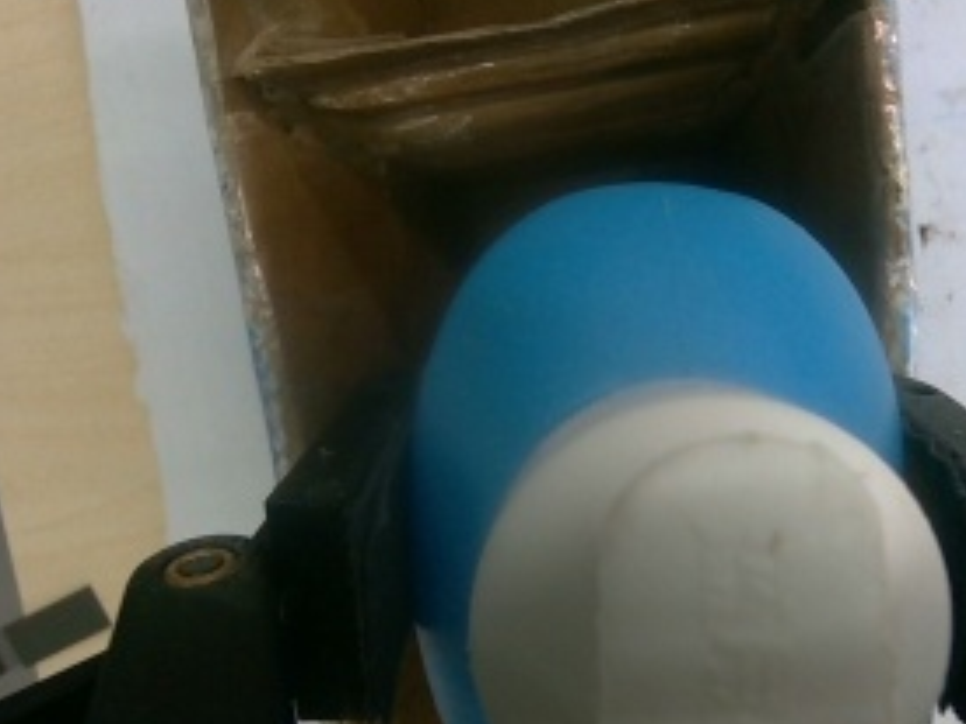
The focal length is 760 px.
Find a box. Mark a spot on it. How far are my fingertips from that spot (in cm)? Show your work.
Where the fingertips would meet: at (629, 418), depth ≈ 11.4 cm
Box: at (446, 82), depth ≈ 15.1 cm
Forward = object depth − fingertip depth = 15.1 − 11.4 = 3.7 cm
Right of the fingertips ≈ -3.3 cm
Down from the fingertips ≈ -6.4 cm
Distance = √(forward² + right² + down²) = √(3.7² + (-3.3)² + (-6.4)²) = 8.1 cm
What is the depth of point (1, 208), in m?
0.314
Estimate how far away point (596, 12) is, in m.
0.117
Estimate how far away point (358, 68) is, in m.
0.132
